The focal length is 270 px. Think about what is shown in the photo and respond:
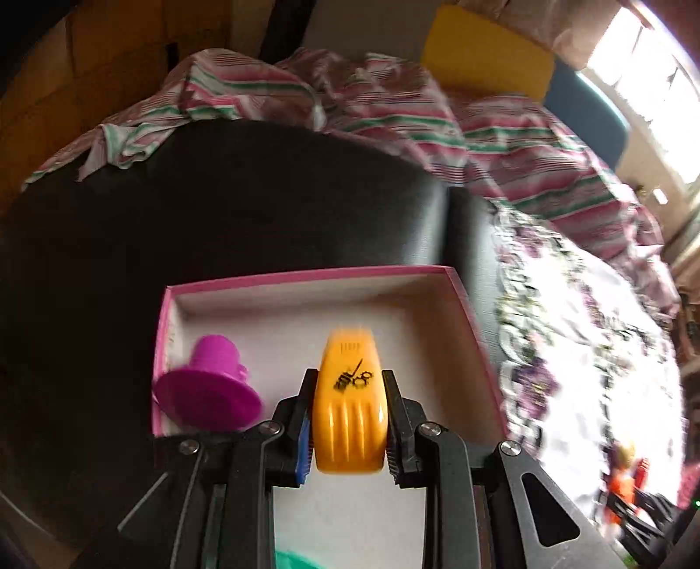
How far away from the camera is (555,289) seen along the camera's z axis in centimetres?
24.5

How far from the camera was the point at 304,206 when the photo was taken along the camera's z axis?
240 millimetres

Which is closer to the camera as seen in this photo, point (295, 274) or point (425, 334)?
point (295, 274)

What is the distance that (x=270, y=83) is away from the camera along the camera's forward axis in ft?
1.127

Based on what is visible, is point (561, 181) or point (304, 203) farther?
point (561, 181)

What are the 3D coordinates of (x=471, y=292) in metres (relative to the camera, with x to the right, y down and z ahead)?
(0.106, -0.012, 0.214)

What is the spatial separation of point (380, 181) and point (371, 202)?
0.146 feet

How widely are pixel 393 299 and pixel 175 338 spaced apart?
15.1 cm

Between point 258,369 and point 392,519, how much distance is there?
124 millimetres

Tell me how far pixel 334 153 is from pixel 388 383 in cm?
29.4

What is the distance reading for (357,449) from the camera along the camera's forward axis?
82mm

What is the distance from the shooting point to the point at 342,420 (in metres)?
0.084

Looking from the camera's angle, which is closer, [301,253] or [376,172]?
[301,253]

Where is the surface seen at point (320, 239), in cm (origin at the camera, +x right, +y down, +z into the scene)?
(-2.3, -5.7, 22.2)

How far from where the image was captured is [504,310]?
211 millimetres

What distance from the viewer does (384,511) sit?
0.403 feet

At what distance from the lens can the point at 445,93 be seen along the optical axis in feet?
1.608
